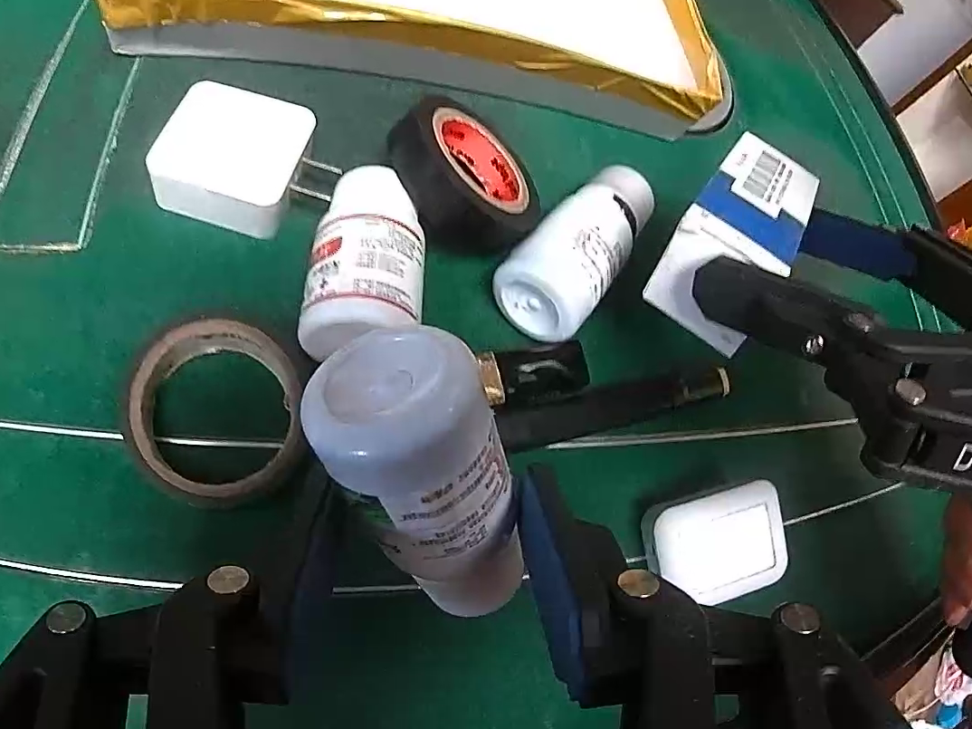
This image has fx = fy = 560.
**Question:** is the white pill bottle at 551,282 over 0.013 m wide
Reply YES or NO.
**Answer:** YES

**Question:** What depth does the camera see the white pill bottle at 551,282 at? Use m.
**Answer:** 0.173

